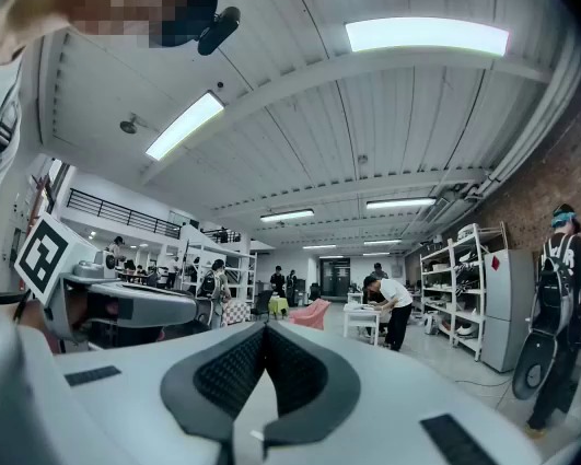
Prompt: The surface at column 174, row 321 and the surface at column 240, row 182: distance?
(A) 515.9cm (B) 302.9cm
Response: (B) 302.9cm

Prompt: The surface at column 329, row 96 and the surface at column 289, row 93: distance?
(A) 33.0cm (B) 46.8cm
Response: (B) 46.8cm

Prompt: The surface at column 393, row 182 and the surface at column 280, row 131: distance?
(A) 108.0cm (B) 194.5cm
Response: (B) 194.5cm

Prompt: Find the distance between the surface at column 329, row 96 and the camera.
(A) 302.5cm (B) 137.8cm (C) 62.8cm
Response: (B) 137.8cm

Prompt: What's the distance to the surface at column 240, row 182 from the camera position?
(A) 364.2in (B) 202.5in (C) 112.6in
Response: (C) 112.6in

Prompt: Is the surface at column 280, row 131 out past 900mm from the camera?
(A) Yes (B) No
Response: (A) Yes

